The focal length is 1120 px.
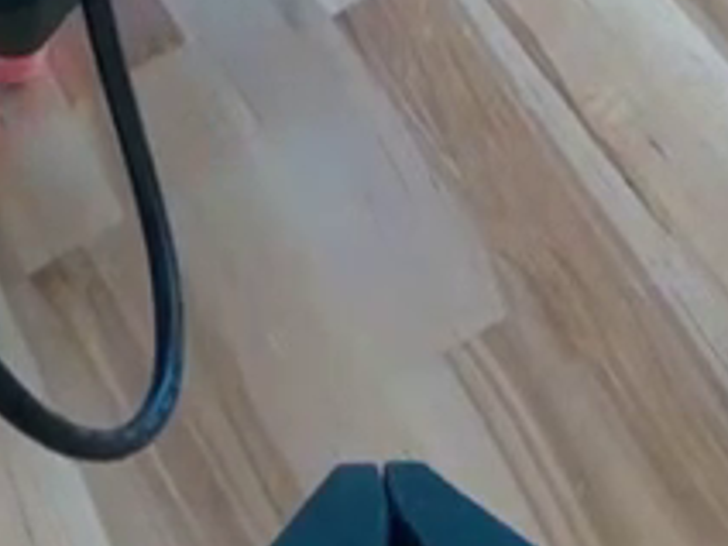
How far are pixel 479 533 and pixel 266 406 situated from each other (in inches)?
9.15

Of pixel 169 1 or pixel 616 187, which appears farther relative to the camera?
pixel 169 1

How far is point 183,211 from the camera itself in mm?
347

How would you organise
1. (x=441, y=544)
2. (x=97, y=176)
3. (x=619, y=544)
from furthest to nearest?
(x=97, y=176) → (x=619, y=544) → (x=441, y=544)

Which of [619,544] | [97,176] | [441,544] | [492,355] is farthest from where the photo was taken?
[97,176]

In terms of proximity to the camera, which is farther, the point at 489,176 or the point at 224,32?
the point at 224,32

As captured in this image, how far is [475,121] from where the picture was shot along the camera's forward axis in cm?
34.9

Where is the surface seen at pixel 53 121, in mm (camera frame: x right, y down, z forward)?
(-104, -50, 367)

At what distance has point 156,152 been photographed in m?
0.358

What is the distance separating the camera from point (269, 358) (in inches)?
12.70

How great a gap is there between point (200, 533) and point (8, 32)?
0.462 feet

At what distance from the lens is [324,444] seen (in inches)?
12.20

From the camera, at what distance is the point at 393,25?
0.368m

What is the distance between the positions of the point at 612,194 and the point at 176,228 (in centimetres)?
13.1

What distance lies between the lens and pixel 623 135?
13.44 inches

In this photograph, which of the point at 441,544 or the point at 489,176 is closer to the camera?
the point at 441,544

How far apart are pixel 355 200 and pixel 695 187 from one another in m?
0.099

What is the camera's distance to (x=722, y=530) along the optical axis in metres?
0.289

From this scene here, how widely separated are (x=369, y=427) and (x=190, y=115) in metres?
0.122

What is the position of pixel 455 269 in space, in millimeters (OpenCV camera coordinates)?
(25, -1, 329)

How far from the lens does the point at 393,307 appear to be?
1.068 feet

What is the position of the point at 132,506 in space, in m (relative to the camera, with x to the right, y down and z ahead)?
(-0.066, 0.066, 0.308)
